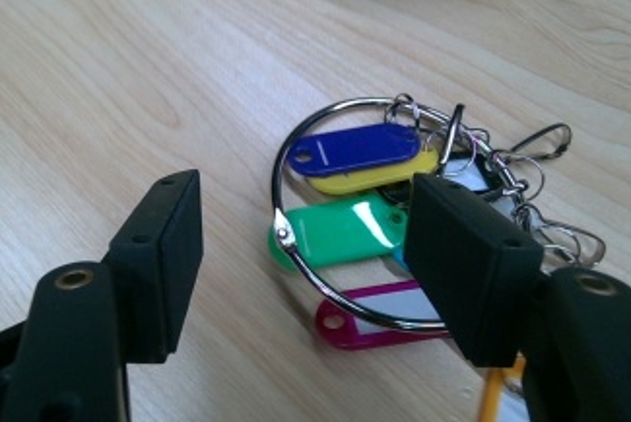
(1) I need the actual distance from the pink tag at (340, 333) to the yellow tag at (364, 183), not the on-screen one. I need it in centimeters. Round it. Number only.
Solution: 5
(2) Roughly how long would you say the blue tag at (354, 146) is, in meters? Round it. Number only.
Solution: 0.05
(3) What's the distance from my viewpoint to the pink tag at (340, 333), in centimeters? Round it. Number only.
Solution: 13
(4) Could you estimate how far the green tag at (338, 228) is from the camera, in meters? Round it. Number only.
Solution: 0.14
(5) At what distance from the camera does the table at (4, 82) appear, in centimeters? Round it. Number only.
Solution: 16
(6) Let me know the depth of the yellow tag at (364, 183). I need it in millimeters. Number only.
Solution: 142
